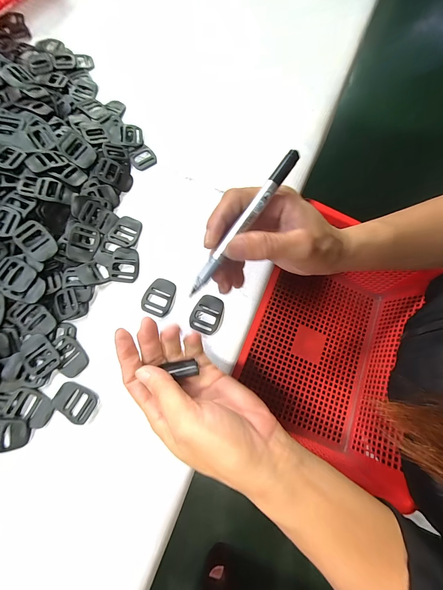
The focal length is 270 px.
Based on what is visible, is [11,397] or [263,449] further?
[11,397]

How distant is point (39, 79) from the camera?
35.3 cm

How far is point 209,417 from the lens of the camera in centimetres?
16.7

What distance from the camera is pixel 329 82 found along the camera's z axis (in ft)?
2.97

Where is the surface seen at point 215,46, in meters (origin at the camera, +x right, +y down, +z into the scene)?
(-0.016, -0.625, 0.683)

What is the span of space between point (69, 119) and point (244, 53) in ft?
2.04

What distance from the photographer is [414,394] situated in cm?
21.1

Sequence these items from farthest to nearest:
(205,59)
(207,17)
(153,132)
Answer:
1. (153,132)
2. (205,59)
3. (207,17)

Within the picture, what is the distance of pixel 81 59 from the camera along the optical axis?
0.38 meters

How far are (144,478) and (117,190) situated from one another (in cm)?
31.7

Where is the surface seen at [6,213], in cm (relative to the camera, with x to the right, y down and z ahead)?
(-20.9, -8.0, 26.5)

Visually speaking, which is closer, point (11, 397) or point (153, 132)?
point (11, 397)

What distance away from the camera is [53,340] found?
0.854 ft

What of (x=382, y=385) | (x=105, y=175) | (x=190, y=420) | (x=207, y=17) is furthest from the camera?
(x=207, y=17)

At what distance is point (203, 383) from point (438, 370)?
0.579 ft

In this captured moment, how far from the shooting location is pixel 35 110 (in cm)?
31.8

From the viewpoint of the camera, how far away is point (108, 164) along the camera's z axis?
1.000ft

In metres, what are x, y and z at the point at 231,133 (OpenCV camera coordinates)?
(0.038, -0.593, 0.999)

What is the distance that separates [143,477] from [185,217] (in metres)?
0.28

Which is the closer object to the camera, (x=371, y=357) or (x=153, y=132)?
(x=371, y=357)

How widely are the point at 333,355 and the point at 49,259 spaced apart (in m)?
0.39

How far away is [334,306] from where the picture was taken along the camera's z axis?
1.420 feet

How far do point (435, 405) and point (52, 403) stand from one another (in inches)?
12.22
